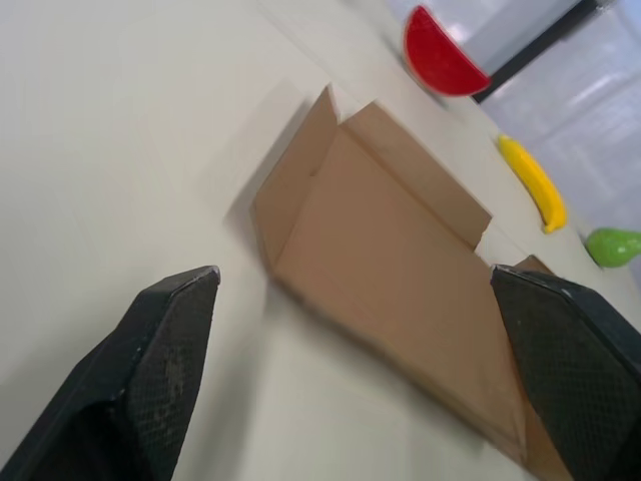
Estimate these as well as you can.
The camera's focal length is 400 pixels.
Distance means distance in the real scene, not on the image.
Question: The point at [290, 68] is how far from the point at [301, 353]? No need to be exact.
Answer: Close to 22cm.

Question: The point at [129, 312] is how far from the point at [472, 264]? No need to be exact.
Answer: Close to 30cm.

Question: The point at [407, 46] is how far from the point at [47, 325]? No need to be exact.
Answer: Close to 52cm.

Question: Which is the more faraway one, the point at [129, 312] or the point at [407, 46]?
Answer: The point at [407, 46] sits farther back.

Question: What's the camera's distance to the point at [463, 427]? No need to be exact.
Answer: That's 20cm.

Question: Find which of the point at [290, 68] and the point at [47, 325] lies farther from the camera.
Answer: The point at [290, 68], by depth.

